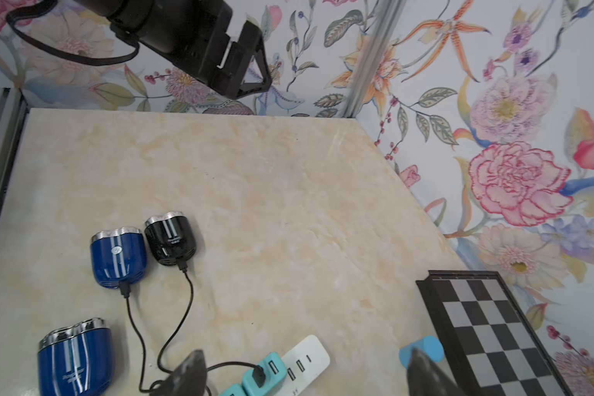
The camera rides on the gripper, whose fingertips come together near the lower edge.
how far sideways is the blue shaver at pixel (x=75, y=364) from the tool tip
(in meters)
0.219 m left
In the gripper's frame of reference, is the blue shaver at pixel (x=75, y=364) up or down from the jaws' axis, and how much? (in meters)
0.134 m down
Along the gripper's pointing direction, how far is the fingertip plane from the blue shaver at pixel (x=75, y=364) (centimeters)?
9.7 cm
